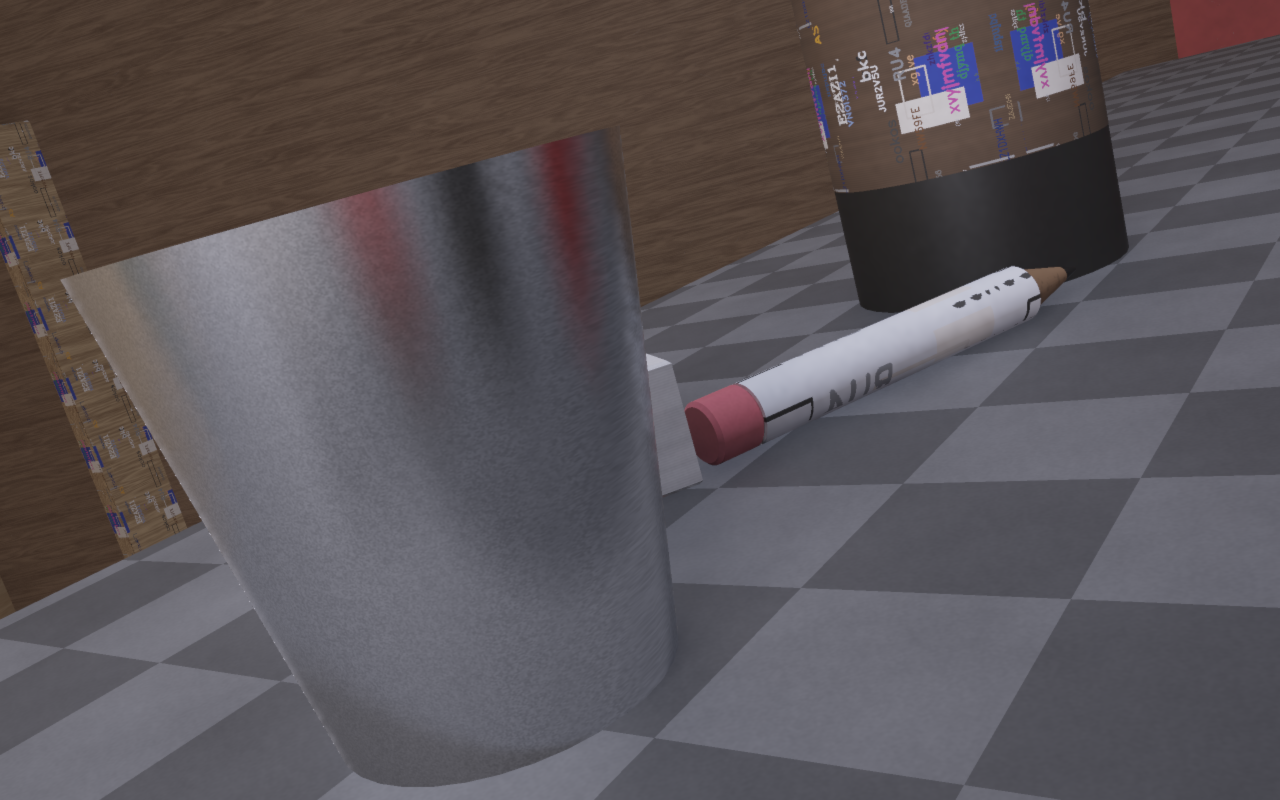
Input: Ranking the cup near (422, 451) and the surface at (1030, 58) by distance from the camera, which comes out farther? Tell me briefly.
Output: Looks like the surface at (1030, 58).
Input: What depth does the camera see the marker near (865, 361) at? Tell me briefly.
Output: About 264 mm from the camera.
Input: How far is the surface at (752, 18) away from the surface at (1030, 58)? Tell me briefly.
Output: I get 2552 mm.
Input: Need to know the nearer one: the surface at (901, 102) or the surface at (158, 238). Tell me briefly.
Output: Should be the surface at (901, 102).
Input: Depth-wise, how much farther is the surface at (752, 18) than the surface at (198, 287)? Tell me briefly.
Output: That's about 2599 mm.
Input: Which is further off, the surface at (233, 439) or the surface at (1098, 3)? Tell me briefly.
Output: The farther one is the surface at (1098, 3).
